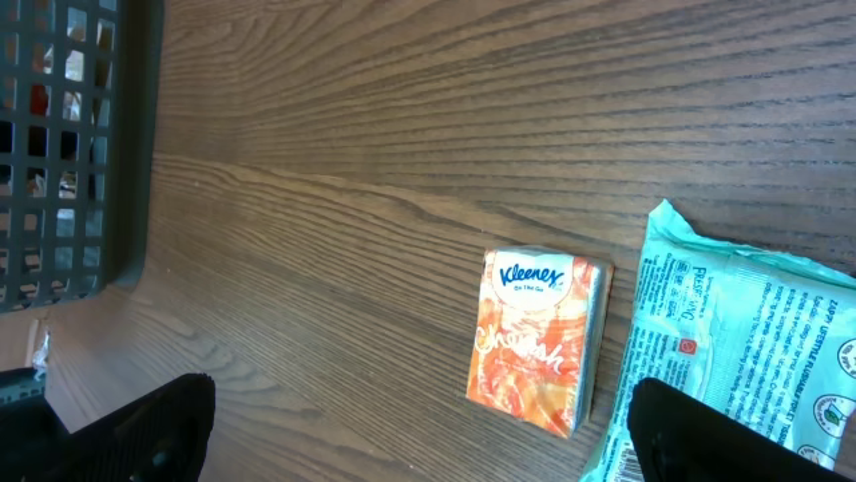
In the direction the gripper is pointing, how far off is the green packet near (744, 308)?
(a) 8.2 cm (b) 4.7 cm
(b) 4.7 cm
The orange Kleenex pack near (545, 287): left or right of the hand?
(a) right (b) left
(a) right
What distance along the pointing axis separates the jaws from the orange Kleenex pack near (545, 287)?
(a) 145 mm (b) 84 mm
(b) 84 mm
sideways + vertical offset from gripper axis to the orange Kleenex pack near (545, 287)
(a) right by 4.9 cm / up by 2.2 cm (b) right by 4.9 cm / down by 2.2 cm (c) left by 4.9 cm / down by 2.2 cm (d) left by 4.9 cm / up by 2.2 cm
(b) right by 4.9 cm / down by 2.2 cm
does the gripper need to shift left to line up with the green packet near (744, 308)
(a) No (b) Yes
(a) No
